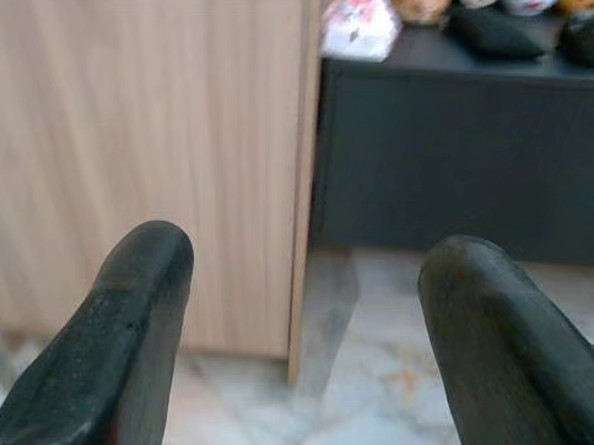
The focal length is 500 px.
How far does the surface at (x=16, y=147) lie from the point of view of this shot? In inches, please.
25.2 in.
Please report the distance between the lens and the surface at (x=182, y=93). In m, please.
0.581 m.
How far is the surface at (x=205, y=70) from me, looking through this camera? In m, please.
About 0.561 m from the camera.
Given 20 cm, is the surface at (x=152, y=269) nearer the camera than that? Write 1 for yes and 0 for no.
1
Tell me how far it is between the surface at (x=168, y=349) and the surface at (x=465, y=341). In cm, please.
Estimated: 5.2 cm.
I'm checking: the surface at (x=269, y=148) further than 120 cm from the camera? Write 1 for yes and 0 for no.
0
